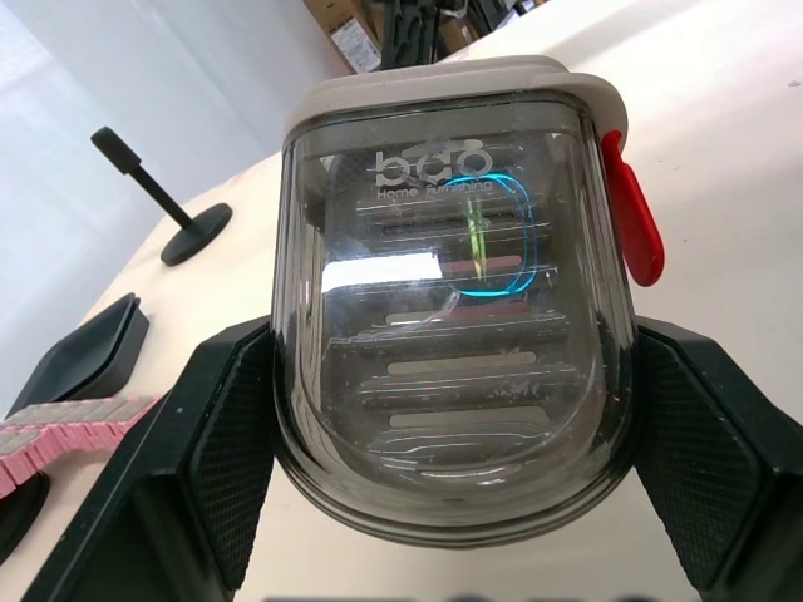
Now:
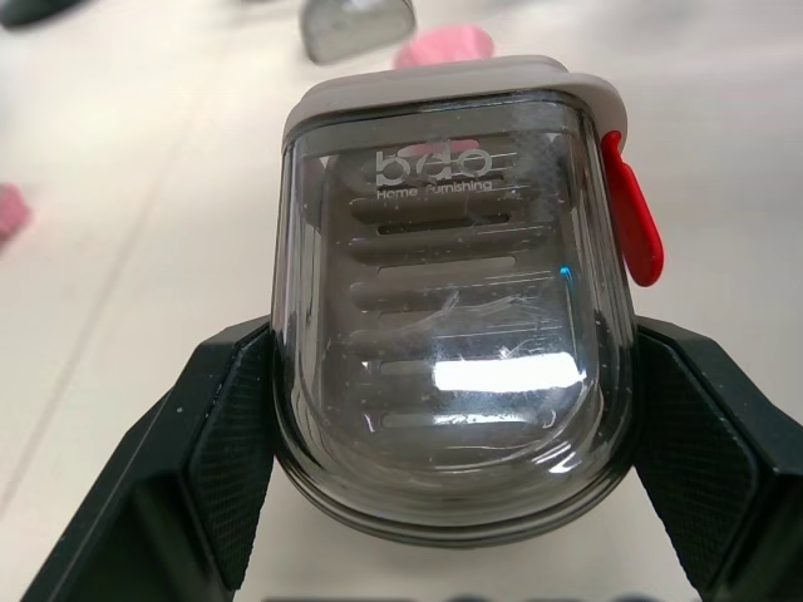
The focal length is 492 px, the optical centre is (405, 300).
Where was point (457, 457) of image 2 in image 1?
moved
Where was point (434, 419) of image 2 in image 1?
moved
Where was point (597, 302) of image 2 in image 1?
moved
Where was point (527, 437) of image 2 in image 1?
moved
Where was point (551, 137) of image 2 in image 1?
moved
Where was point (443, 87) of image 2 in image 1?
moved
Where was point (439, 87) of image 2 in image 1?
moved
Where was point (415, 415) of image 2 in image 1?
moved
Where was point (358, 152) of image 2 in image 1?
moved
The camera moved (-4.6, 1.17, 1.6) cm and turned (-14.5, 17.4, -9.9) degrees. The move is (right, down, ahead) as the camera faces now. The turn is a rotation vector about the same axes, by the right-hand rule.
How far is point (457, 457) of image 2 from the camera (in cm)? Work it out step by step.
In image 1: it moved, so can't triangulate
Depth by eye: about 7.7 cm
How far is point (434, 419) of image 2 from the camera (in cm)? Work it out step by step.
In image 1: it moved, so can't triangulate
Depth by eye: about 8.0 cm
